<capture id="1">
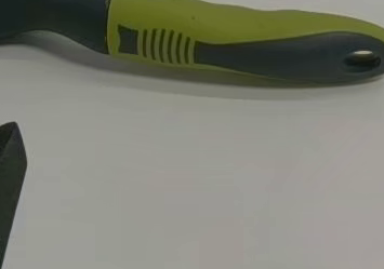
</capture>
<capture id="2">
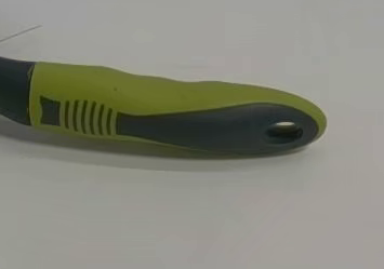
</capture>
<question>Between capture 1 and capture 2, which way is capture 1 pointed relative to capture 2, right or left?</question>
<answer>Left</answer>
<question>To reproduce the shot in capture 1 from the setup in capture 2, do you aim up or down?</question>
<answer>Down</answer>
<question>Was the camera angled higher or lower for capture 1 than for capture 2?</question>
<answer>Lower</answer>
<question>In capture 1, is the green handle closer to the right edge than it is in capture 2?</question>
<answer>Yes</answer>
